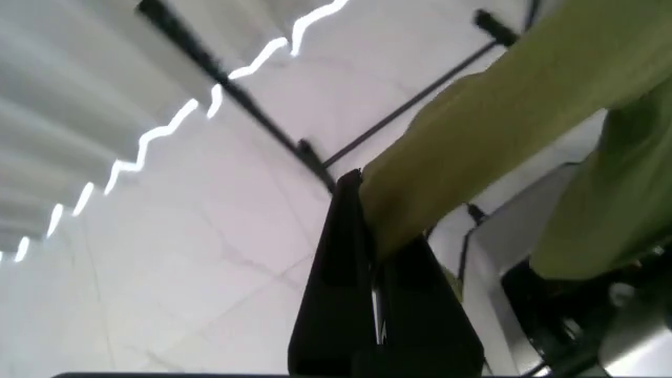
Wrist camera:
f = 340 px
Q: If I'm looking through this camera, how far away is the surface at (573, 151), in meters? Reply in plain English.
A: The distance between the lens and the surface at (573, 151) is 0.902 meters.
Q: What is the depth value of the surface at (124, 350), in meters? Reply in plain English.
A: From where the picture was taken, the surface at (124, 350) is about 1.160 meters away.
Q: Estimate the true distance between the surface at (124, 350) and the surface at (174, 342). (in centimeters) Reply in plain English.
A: The actual distance between the surface at (124, 350) and the surface at (174, 342) is close to 21.7 centimeters.
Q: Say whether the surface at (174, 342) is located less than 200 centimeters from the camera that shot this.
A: Yes
